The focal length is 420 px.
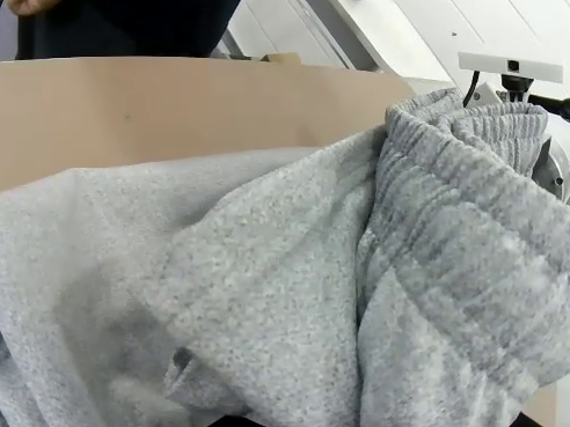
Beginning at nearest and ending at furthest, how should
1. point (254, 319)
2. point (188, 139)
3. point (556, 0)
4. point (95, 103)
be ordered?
point (254, 319) → point (95, 103) → point (188, 139) → point (556, 0)

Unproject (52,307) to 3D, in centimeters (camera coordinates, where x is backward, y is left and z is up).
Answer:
(-13.9, 8.8, -3.5)

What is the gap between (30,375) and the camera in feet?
0.40

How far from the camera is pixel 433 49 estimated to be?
1490mm

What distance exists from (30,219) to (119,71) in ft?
0.36

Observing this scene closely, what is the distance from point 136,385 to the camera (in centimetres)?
14.7

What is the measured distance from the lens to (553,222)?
0.07 meters

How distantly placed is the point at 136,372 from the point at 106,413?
22mm

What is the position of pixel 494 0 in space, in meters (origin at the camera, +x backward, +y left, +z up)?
(-1.320, -0.794, 0.824)

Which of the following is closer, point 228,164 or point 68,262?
point 68,262

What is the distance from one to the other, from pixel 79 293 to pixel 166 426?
62 mm

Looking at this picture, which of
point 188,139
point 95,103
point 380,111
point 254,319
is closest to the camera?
point 254,319

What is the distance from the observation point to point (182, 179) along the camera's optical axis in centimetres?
21.5

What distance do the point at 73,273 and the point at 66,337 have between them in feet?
0.09

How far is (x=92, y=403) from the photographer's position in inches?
5.18

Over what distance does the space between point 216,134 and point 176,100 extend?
1.28 inches

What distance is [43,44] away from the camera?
36.5cm

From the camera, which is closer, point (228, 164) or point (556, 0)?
point (228, 164)

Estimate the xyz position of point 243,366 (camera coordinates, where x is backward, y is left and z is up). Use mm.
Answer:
(-84, 9, -32)

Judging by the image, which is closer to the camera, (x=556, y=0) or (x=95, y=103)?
(x=95, y=103)

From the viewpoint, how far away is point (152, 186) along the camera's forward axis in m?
0.20

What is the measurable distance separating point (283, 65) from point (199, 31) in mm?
100

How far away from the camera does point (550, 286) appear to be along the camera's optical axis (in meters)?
0.07
